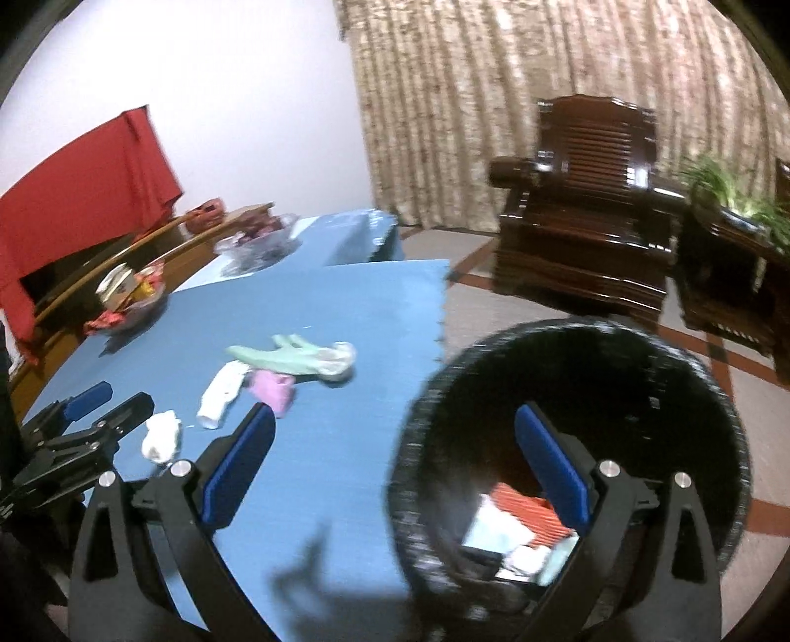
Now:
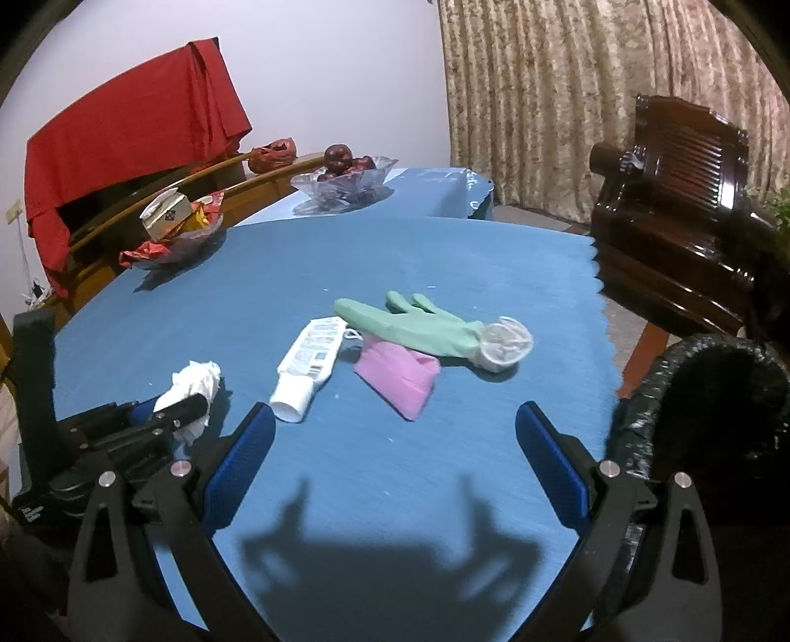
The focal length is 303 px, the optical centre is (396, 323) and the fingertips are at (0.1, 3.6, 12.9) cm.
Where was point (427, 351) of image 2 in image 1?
[288, 373]
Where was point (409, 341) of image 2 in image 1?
[275, 368]
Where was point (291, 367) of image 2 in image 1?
[210, 395]
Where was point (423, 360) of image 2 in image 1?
[283, 379]
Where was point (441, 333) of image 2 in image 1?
[299, 359]
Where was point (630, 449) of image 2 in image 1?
[409, 422]
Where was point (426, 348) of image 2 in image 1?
[286, 371]
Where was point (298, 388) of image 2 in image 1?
[215, 407]
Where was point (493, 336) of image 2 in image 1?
[321, 356]
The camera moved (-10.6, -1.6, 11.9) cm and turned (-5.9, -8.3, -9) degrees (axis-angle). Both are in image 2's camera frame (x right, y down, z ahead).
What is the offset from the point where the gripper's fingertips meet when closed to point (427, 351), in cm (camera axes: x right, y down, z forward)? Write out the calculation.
Match in image 1: (288, 373)
Lens distortion: too large to triangulate
Depth ≈ 23.3 cm
Right of the camera = (x - centre x) × depth / focal length = (427 - 396) × 23.3 / 303 = 2.4 cm
Down from the camera = (y - centre y) × depth / focal length = (351 - 323) × 23.3 / 303 = 2.2 cm
Offset = (right, down, depth) - fingertips = (2.4, 2.2, 23.3) - (0.1, 3.6, 12.9) = (2.3, -1.4, 10.4) cm
Is that point where the fingertips would close? no
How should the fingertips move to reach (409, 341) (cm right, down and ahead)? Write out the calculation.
Match in image 1: (275, 368)
Lens distortion: too large to triangulate
Depth ≈ 23.0 cm
Right of the camera = (x - centre x) × depth / focal length = (409 - 396) × 23.0 / 303 = 1.0 cm
Down from the camera = (y - centre y) × depth / focal length = (341 - 323) × 23.0 / 303 = 1.4 cm
Offset = (right, down, depth) - fingertips = (1.0, 1.4, 23.0) - (0.1, 3.6, 12.9) = (0.9, -2.2, 10.1) cm
Is that point where the fingertips would close? no
